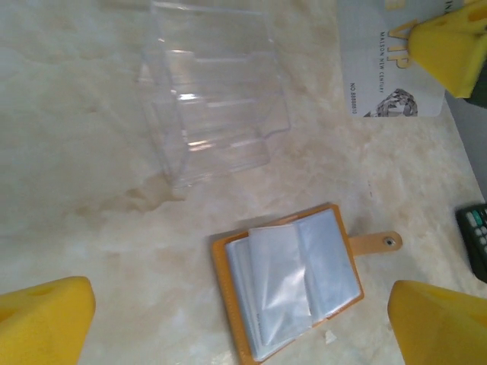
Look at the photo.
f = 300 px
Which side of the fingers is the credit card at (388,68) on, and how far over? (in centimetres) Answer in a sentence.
For the fingers to line up with the credit card at (388,68), the hand should shift 8.3 cm right.
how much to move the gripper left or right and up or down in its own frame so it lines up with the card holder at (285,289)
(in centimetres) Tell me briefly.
It's 3.9 cm right and 12.4 cm down.
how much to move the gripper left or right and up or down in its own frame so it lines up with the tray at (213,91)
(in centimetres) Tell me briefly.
You'd move 2.6 cm left and 2.7 cm up.
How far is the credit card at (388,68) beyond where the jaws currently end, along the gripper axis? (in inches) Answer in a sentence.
The fingertips would come level with the credit card at (388,68) after a forward move of 4.3 in.
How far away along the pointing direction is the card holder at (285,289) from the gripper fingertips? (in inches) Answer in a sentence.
The gripper's remaining advance to be level with the card holder at (285,289) is 4.9 in.
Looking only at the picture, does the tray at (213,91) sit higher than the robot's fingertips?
Yes.
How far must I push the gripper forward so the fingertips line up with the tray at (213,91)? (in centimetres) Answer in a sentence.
The remaining forward travel before the fingers are even with the tray at (213,91) is 22.4 cm.
